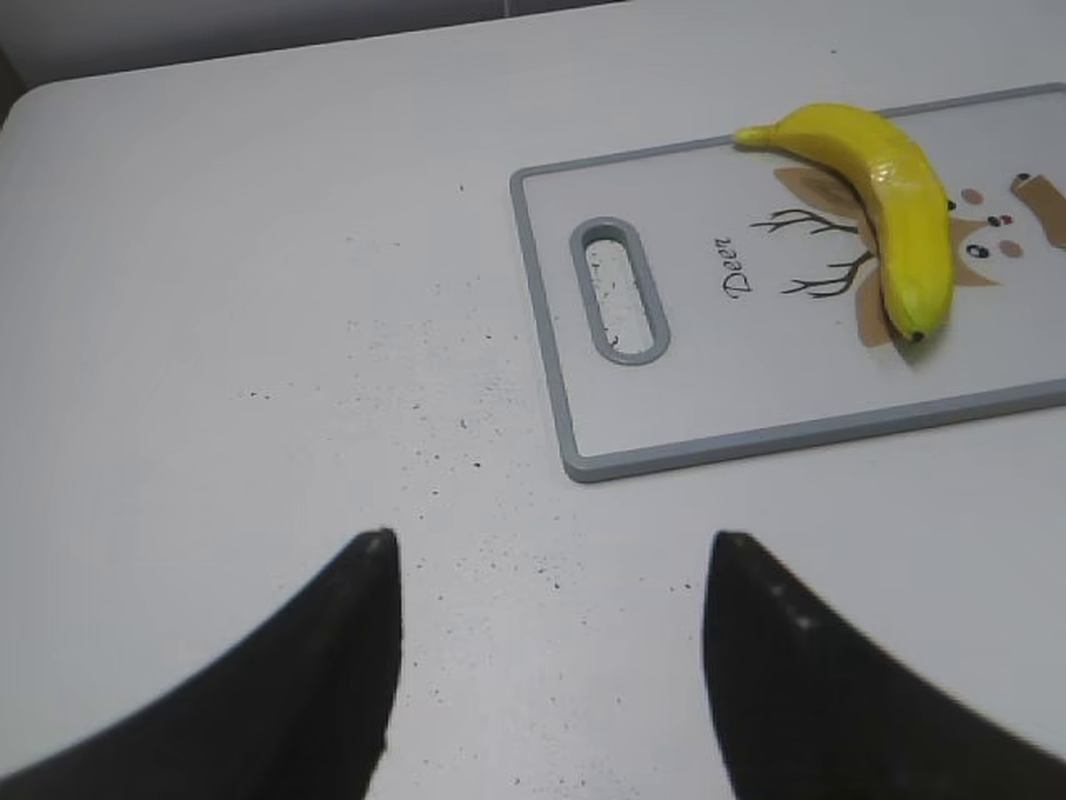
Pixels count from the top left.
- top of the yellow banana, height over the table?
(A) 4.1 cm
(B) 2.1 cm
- (A) 4.1 cm
